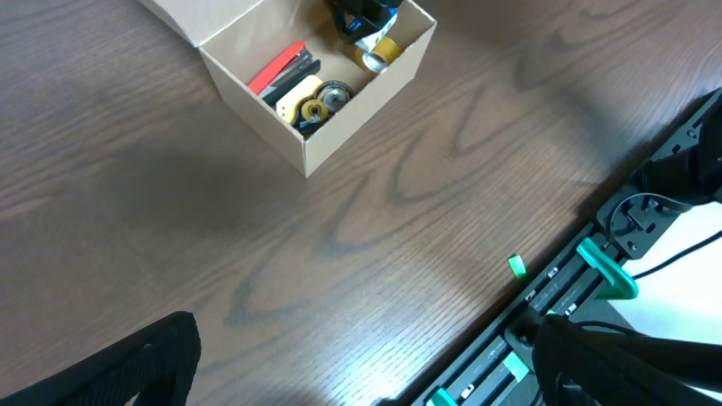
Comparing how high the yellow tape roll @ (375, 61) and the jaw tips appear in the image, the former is higher.
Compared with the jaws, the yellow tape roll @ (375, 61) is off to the right.
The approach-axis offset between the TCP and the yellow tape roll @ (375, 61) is 38.7 centimetres.
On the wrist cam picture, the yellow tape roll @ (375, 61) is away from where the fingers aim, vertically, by 3.3 centimetres up.
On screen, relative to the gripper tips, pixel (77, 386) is lower.
